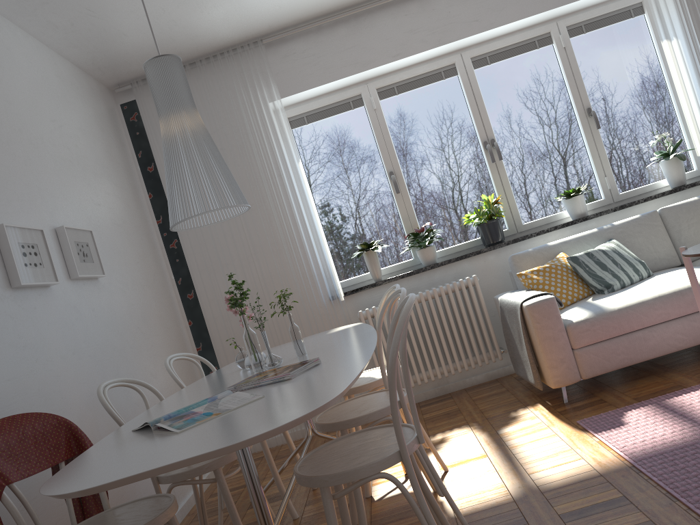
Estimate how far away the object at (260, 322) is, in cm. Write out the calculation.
Edge pixels: (251, 303), (277, 366)
Real size ≈ 27.5 cm
Apparent size = √((277 − 251)² + (366 − 303)²) = 68 px
Focal length ≈ 610 px
Depth = focal length × real size / apparent size = 610 × 27.5 / 68 = 246.7 cm
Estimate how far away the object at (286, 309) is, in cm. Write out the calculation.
Edge pixels: (287, 288), (299, 356)
Real size ≈ 29.3 cm
Apparent size = √((299 − 287)² + (356 − 288)²) = 69 px
Depth = focal length × real size / apparent size = 610 × 29.3 / 69 = 259.0 cm
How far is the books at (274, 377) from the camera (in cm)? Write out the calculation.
Edge pixels: (229, 387), (318, 364)
Real size ≈ 31.5 cm
Apparent size = √((318 − 229)² + (387 − 364)²) = 92 px
Depth = focal length × real size / apparent size = 610 × 31.5 / 92 = 208.9 cm
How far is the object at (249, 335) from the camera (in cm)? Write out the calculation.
Edge pixels: (230, 295), (255, 371)
Real size ≈ 35.1 cm
Apparent size = √((255 − 230)² + (371 − 295)²) = 80 px
Depth = focal length × real size / apparent size = 610 × 35.1 / 80 = 267.6 cm
